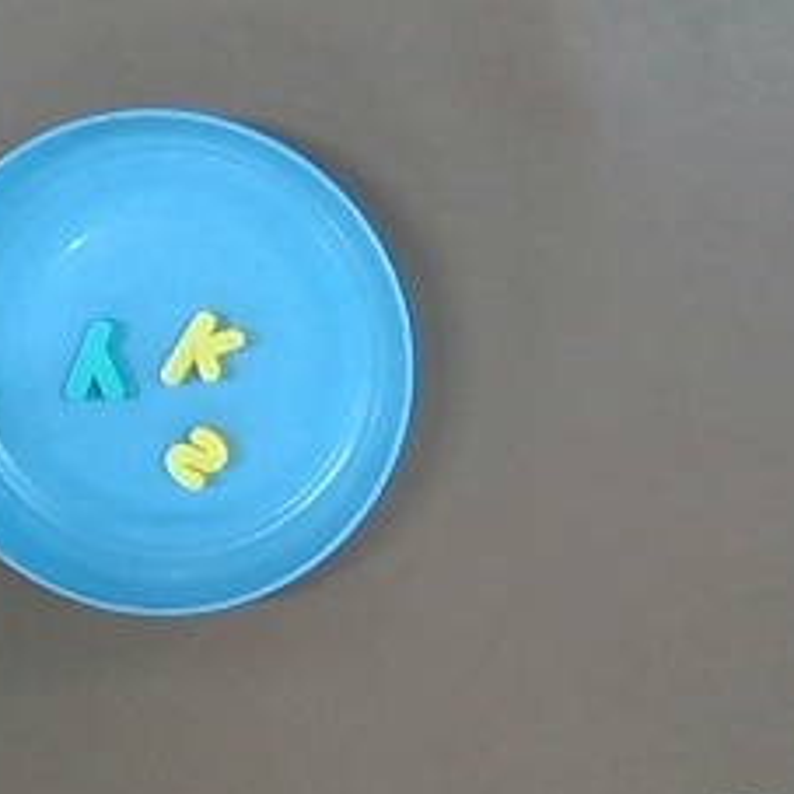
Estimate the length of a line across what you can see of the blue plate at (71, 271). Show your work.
Real size ≈ 19.6 cm
Edges: (157, 113), (157, 613)
Apparent size = 613 - 113 = 500 px
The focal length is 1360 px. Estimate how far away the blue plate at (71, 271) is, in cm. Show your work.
Depth = focal length × real size / apparent size = 1360 × 19.6 / 500 = 53.3 cm
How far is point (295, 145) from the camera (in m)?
0.538
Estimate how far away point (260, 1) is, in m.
0.530
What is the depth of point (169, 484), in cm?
54.6
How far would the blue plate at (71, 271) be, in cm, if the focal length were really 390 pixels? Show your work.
Depth = focal length × real size / apparent size = 390 × 19.6 / 500 = 15.3 cm
